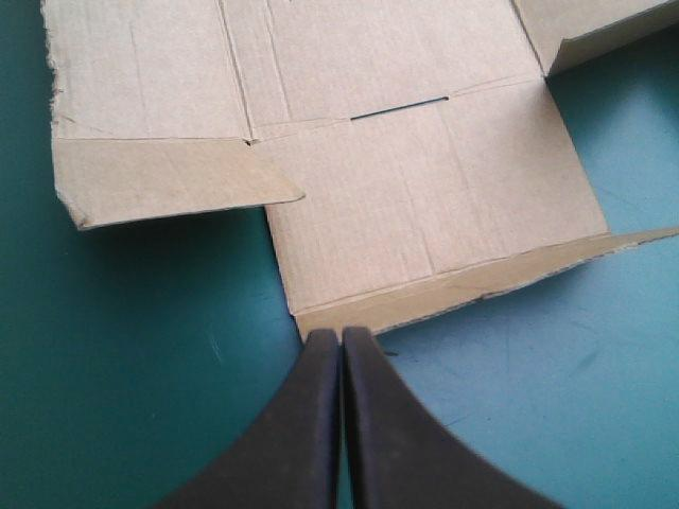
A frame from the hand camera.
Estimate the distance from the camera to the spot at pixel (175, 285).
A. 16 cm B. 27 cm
B
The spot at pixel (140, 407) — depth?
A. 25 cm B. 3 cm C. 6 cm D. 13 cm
A
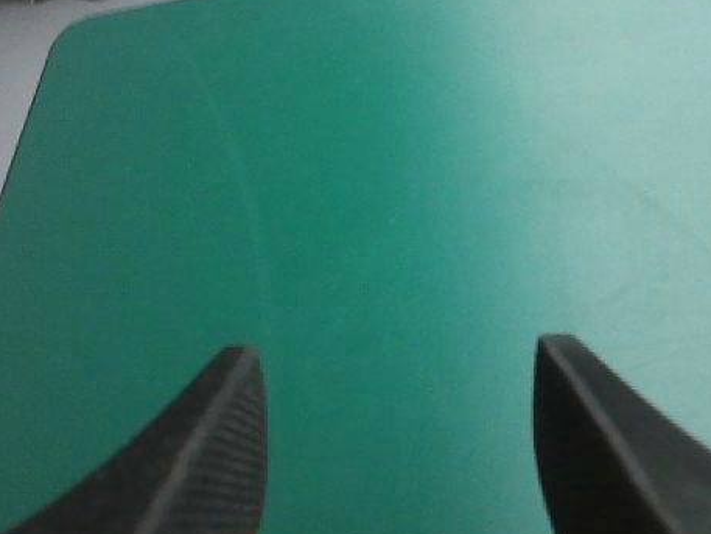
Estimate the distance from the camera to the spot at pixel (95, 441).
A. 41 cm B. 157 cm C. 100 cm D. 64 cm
A
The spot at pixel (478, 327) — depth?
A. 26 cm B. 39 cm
B
